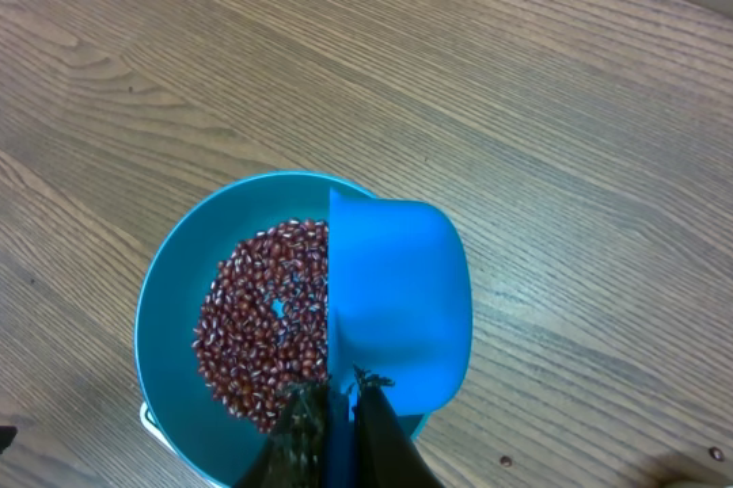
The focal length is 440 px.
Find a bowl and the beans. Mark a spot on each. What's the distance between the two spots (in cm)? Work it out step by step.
Bowl: at (164, 293), depth ≈ 25.2 cm
Beans: at (259, 332), depth ≈ 27.7 cm
Gap across the image ≈ 5.7 cm
Depth gap = 27.7 − 25.2 = 2.5 cm
Straight-line distance = √(gap across the image² + depth gap²) = √(5.7² + 2.5²) = 6.2 cm
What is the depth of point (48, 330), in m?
0.361
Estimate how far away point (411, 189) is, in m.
0.331
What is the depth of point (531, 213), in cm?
31.5
